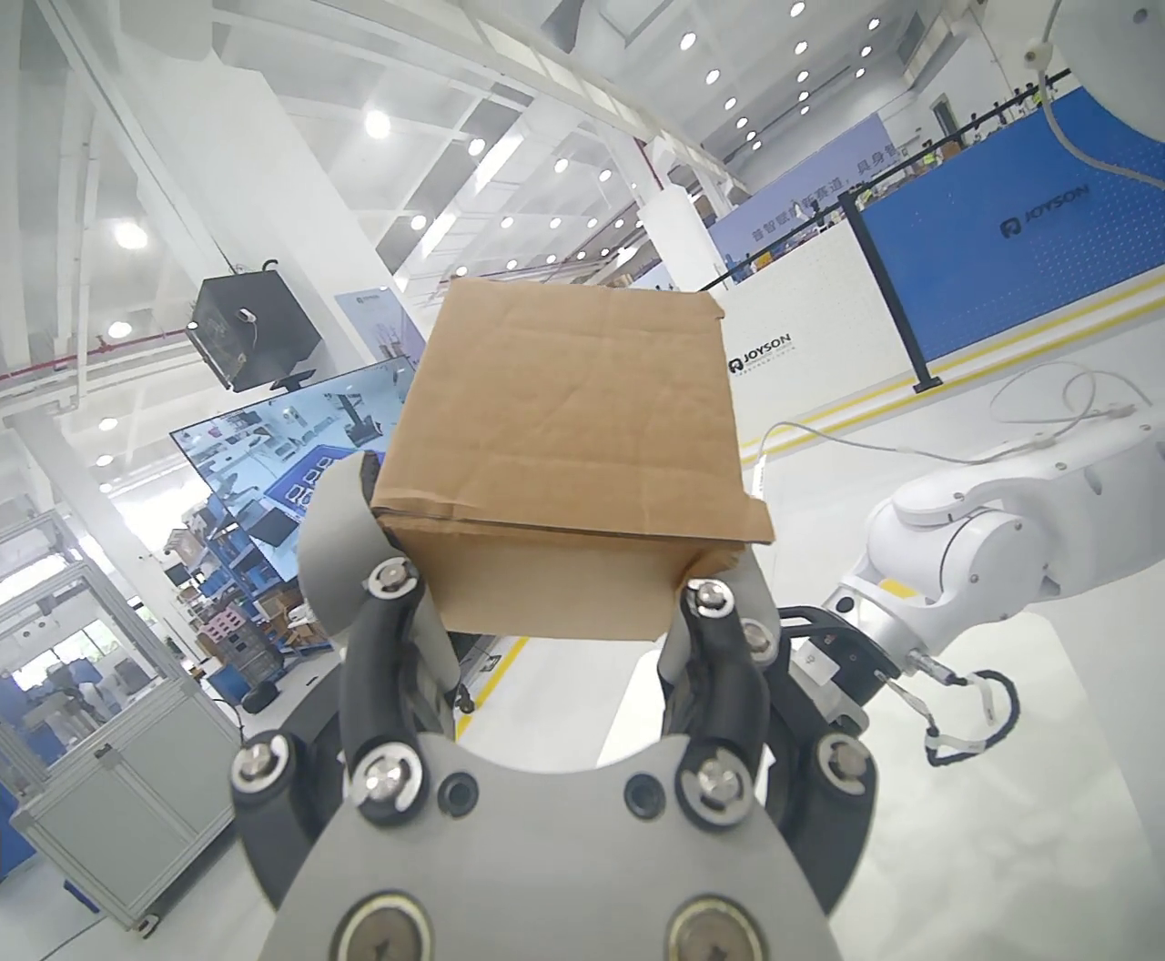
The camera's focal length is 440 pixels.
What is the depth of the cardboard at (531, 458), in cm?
9.7
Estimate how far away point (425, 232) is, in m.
6.582
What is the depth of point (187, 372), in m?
5.065
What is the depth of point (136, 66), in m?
2.747
